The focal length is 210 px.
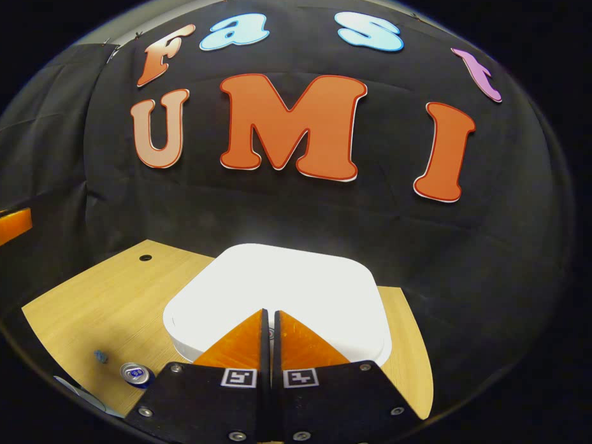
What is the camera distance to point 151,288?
1.583 feet

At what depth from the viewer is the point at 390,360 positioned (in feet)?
1.111

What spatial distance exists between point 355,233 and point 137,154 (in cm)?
81.1

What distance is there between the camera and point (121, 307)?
35.8 cm

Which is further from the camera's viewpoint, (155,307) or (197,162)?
(197,162)

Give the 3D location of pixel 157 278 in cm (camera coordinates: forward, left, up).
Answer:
(53.8, 45.3, -21.3)

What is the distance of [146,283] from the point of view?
0.494 meters

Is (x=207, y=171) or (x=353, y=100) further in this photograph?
(x=207, y=171)

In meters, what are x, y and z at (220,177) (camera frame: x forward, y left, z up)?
(0.545, 0.213, 0.148)

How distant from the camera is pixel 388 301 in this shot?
580mm

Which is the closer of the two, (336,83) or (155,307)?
(336,83)

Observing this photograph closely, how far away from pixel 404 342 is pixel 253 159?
0.694 metres

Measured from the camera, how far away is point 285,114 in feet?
1.383

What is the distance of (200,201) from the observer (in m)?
0.604

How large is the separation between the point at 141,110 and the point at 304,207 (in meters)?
0.683

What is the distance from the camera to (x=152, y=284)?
502 mm

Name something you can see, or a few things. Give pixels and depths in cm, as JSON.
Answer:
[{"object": "desk", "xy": [114, 297], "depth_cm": 38.1}]

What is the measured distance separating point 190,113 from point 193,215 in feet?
1.280
